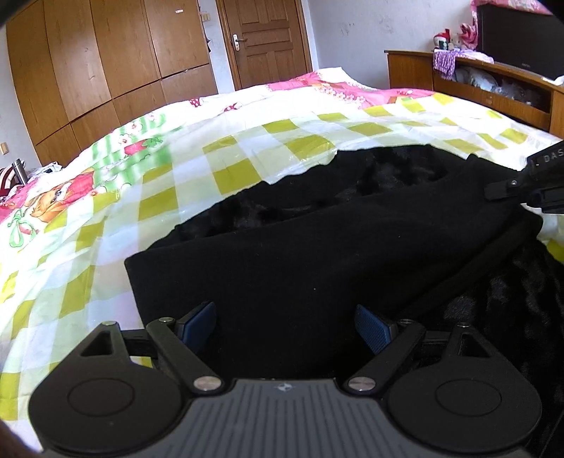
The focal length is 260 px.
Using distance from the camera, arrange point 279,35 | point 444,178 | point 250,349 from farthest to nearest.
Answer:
1. point 279,35
2. point 444,178
3. point 250,349

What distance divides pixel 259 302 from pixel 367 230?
0.087 m

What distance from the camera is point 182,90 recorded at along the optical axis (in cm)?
165.9

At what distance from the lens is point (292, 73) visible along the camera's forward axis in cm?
238.5

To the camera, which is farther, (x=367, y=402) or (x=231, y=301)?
(x=231, y=301)

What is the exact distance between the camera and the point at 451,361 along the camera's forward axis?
62 mm

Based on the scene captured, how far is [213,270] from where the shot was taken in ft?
0.572

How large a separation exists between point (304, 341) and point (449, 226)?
135mm

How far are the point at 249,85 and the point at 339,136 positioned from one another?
246.3cm

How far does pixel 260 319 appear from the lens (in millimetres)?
151

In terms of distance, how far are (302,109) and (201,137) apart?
20.4cm

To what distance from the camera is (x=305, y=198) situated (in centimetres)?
26.0

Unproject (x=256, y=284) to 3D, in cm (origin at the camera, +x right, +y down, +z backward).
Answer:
(-1.8, 2.5, -16.5)

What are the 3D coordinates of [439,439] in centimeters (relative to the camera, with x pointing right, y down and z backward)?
(3.2, 4.0, -3.6)

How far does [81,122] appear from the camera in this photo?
4.593ft

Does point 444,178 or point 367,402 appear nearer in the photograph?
point 367,402

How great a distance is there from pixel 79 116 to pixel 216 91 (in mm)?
1130

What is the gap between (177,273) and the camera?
17.6 centimetres

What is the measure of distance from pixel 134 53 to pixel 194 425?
2189 mm

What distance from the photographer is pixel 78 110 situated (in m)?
1.326

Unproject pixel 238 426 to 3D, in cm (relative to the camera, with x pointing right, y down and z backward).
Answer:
(-1.0, 3.8, -4.6)

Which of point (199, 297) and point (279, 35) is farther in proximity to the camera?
point (279, 35)

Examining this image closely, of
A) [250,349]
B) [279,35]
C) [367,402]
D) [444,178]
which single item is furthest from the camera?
[279,35]
